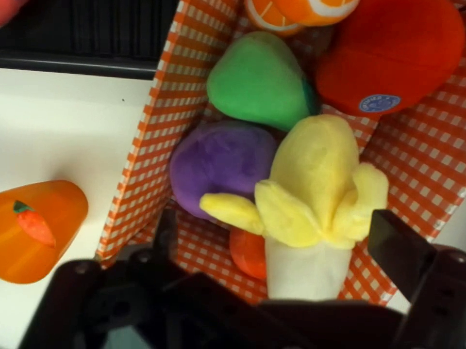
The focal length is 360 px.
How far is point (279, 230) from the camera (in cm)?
20.2
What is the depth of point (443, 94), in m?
0.219
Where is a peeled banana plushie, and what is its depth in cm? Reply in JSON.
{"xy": [318, 174], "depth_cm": 20.1}
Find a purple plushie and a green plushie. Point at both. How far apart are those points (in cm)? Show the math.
Purple plushie: pixel (221, 167), depth ≈ 24.2 cm
Green plushie: pixel (259, 87), depth ≈ 22.2 cm
Gap in the image plane ≈ 5.5 cm
Depth gap = 24.2 − 22.2 = 2.0 cm
Straight-line distance = √(gap in the image plane² + depth gap²) = √(5.5² + 2.0²) = 5.9 cm
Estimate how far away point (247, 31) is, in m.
0.271
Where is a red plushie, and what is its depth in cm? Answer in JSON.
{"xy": [395, 54], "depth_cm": 18.8}
